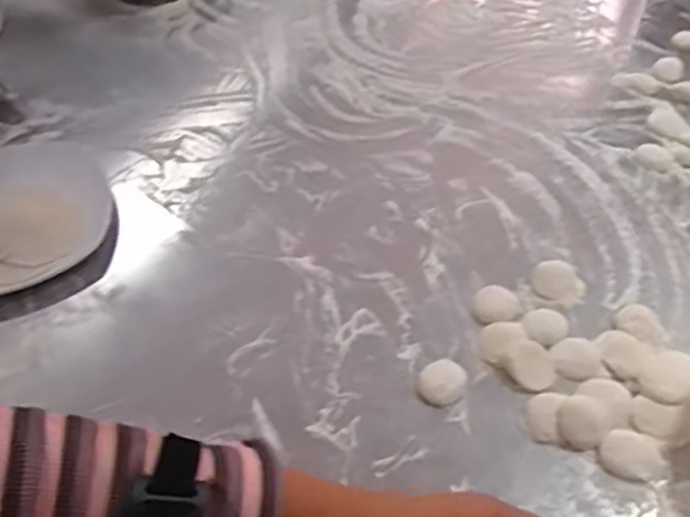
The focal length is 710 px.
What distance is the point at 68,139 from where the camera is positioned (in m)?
0.768

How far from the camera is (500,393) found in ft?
1.746

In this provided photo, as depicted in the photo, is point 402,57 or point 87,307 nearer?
point 87,307

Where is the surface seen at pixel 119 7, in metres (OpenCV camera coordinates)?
(-0.279, -0.317, 0.939)

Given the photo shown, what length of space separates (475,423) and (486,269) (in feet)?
0.498

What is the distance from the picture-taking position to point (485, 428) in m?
0.514

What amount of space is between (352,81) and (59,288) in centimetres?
37.5

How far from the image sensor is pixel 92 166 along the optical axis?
719 millimetres

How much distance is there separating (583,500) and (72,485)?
0.317m

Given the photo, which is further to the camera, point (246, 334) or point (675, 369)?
point (246, 334)

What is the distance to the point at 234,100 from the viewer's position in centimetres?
80.4

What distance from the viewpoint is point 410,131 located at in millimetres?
752

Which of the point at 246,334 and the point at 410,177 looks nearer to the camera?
the point at 246,334

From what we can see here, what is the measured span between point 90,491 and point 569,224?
0.467 m

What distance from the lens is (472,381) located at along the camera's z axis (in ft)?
1.774

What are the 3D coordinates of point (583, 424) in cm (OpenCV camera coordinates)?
(17.2, 12.0, 49.8)

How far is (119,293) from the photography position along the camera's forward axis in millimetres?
617

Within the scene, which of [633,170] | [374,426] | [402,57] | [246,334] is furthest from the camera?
[402,57]

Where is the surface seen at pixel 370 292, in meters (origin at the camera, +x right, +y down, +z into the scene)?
(0.023, 0.028, 0.603)

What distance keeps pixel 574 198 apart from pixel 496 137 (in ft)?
0.378

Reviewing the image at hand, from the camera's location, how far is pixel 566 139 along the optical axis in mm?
733

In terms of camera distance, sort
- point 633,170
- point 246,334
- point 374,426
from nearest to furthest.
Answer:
point 374,426 → point 246,334 → point 633,170

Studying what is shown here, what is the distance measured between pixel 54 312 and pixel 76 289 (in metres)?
0.028
